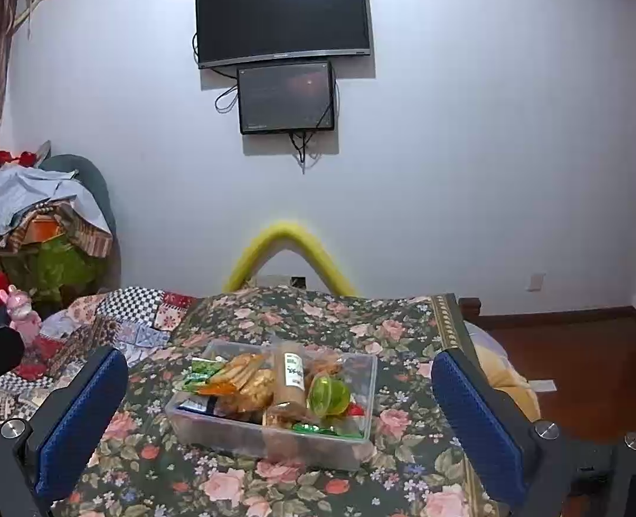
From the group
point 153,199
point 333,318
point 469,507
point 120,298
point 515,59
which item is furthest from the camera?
point 153,199

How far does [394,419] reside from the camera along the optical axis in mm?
478

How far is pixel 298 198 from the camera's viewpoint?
1.59 metres

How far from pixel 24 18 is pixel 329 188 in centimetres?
215.0

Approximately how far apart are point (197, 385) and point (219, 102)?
4.493 ft

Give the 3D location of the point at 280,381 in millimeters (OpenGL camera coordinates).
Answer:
(-43, -150, -425)

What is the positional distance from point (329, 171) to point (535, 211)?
1008 millimetres

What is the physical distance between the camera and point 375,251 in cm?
164.5

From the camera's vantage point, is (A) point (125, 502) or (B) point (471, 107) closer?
(A) point (125, 502)

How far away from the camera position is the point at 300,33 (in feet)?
4.15

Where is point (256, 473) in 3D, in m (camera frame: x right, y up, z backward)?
(-0.070, -0.269, -0.393)

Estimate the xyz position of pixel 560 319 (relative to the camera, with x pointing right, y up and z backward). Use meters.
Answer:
(1.368, -0.339, -1.686)

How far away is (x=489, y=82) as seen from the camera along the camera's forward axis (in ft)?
4.37

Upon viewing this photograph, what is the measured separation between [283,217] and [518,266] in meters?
1.18

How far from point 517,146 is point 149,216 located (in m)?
1.79

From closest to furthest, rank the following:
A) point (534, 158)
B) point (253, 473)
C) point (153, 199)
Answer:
point (253, 473) → point (534, 158) → point (153, 199)

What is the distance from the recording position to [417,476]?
377 millimetres

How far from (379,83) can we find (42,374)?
1606 millimetres

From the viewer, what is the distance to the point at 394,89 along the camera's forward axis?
4.552 feet

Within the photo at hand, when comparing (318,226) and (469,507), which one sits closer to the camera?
(469,507)

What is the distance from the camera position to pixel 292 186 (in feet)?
5.16

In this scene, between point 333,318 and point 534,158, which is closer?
point 333,318

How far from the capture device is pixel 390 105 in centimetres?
141.4
